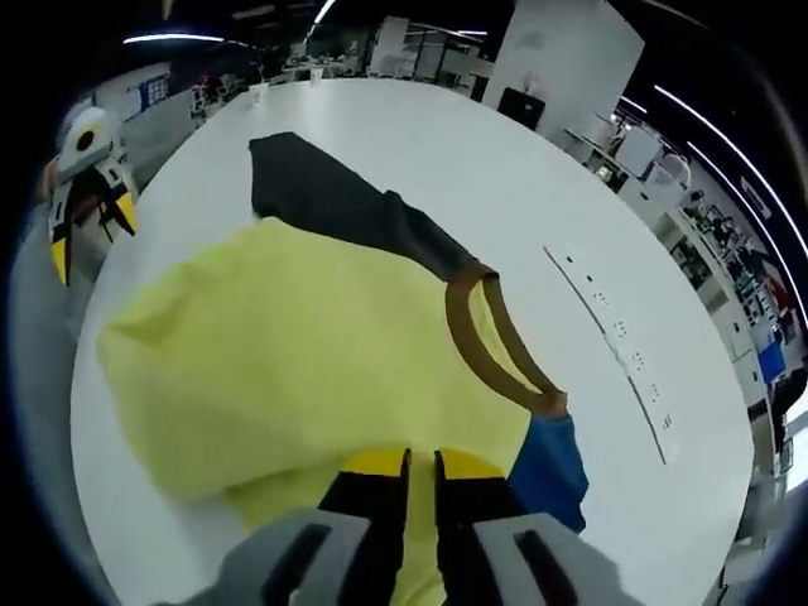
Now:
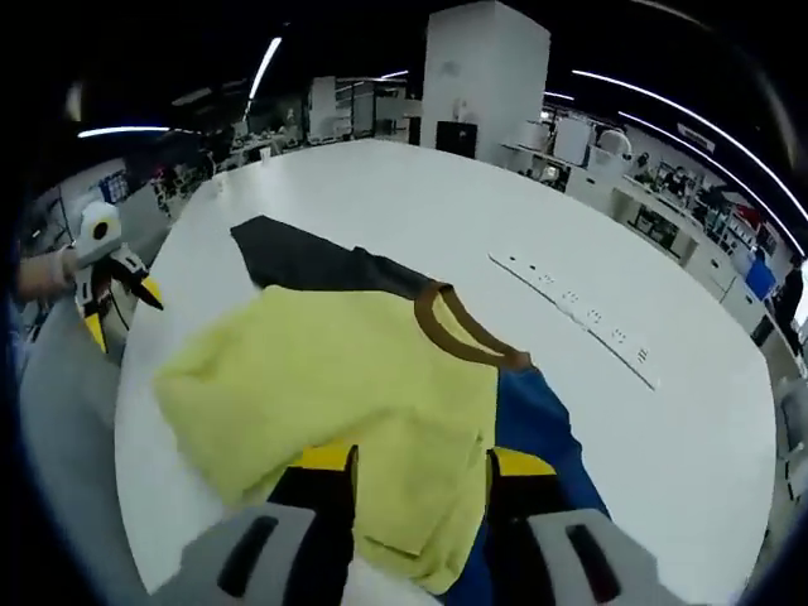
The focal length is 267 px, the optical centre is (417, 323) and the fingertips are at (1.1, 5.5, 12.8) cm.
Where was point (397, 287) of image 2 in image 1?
[429, 258]
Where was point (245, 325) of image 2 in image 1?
[225, 267]
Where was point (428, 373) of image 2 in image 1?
[446, 394]
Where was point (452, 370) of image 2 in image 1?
[476, 399]
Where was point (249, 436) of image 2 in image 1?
[203, 432]
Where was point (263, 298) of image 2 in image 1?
[256, 234]
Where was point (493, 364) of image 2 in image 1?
[526, 404]
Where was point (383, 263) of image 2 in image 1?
[418, 220]
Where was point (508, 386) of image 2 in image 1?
[535, 440]
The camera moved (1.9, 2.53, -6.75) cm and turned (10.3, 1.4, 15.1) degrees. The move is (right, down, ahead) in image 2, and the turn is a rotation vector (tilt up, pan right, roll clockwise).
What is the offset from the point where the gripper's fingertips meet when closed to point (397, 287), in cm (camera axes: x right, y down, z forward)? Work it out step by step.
Same point in image 1: (429, 258)
Lens distortion: small
Without the rotation = (429, 258) rotated by (-10.3, -1.4, -15.1) degrees = (412, 307)
Parallax in y = 307 - 287 = 20 px
Pixels from centre = 307 - 323 = -16 px
Depth = (focal length * move down - pixels from centre * move ahead) / parallax = (267 * 2.53 - (-16) * (-6.75)) / 20 = (675.51 - 108) / 20 = 567.51 / 20 = 28.4 cm
Right of the camera = (x - centre x) * depth / focal length = (397 - 417) * 28.4 / 267 = -2.1 cm
Down from the camera = (y - centre y) * depth / focal length = (287 - 323) * 28.4 / 267 = -3.8 cm
Offset = (right, down, depth) - fingertips = (-2.1, -3.8, 28.4) - (1.1, 5.5, 12.8) = (-3.2, -9.3, 15.6) cm
Between the fingers? no
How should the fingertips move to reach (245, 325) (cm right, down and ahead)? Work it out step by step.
Same point in image 1: (225, 267)
Lens distortion: large, but it mostly cancels out here
Without the rotation = (225, 267) rotated by (-10.3, -1.4, -15.1) degrees = (214, 368)
Parallax in y = 368 - 325 = 43 px
Pixels from centre = 368 - 323 = 45 px
Depth = (focal length * move down - pixels from centre * move ahead) / parallax = (267 * 2.53 - 45 * (-6.75)) / 43 = (675.51 - (-303.75)) / 43 = 979.26 / 43 = 22.8 cm
Right of the camera: about -17.3 cm
Down from the camera: about 0.1 cm
Offset = (right, down, depth) - fingertips = (-17.3, 0.1, 22.8) - (1.1, 5.5, 12.8) = (-18.4, -5.4, 10.0) cm
Between the fingers? no
